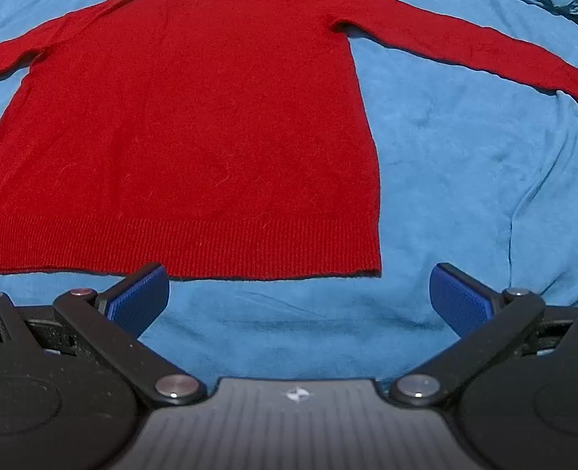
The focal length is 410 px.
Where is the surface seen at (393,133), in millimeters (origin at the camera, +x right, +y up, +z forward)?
(110, 105, 407)

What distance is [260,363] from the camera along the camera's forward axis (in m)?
0.28

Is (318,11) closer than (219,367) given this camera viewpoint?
No

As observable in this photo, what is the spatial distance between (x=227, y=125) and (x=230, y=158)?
0.156ft

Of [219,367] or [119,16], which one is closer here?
[219,367]

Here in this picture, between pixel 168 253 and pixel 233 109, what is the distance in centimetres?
18.3

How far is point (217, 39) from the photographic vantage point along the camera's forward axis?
505 mm

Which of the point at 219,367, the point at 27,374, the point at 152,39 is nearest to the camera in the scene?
the point at 27,374

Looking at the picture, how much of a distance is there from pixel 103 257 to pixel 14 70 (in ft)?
1.29

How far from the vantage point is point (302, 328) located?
0.29m

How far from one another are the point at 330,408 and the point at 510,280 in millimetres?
306

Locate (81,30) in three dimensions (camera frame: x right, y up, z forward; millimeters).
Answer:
(-331, 309, 519)

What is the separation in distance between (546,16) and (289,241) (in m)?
0.63

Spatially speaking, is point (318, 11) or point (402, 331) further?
point (318, 11)

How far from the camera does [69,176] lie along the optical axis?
0.36 m

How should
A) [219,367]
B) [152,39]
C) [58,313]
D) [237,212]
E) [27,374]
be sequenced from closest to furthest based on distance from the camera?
[27,374] < [58,313] < [219,367] < [237,212] < [152,39]

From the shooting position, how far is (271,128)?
1.322 feet

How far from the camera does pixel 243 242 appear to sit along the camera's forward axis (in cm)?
32.6

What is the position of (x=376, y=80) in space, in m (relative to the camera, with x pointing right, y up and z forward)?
(0.106, 0.185, 0.459)

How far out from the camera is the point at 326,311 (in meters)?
0.29

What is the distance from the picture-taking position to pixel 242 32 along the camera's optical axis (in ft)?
1.70

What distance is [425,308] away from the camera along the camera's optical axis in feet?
0.96

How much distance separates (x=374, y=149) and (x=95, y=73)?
1.187 feet
